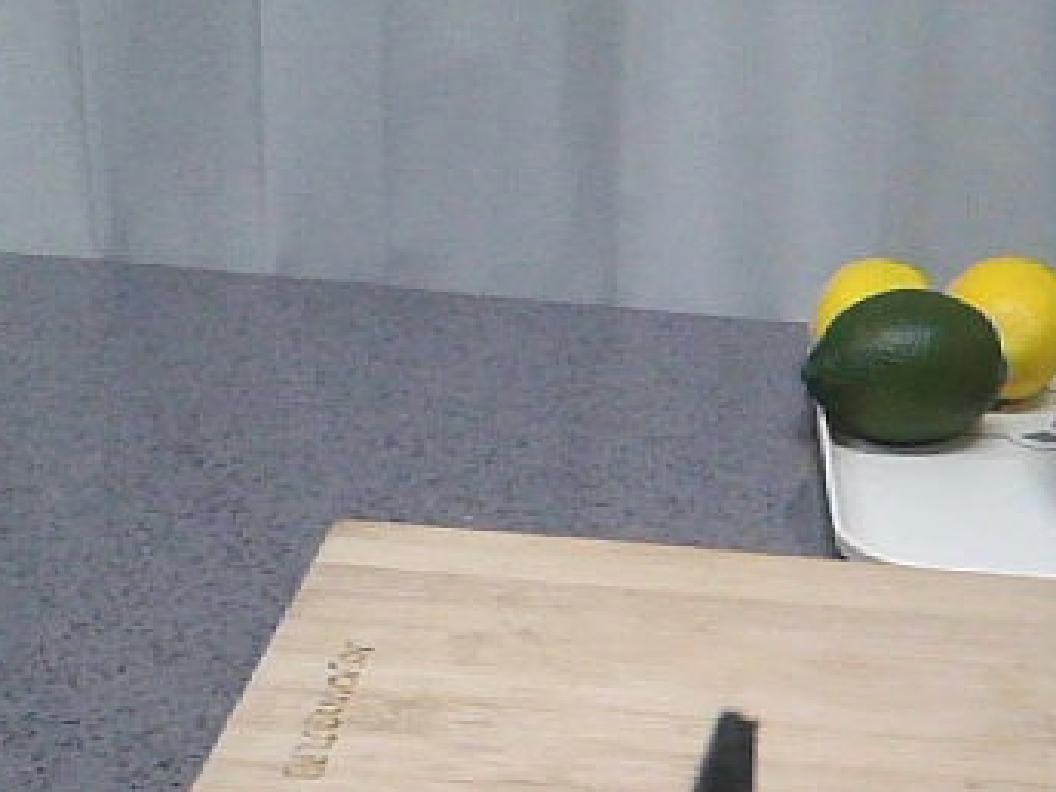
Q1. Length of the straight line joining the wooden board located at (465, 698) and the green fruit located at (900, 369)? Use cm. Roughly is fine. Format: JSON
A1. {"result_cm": 28}

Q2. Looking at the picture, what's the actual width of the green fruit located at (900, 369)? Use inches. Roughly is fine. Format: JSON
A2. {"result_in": 3}

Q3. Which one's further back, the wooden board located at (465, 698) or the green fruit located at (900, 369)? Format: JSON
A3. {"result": "green fruit"}

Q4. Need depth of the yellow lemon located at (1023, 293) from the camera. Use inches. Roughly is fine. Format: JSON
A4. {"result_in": 28}

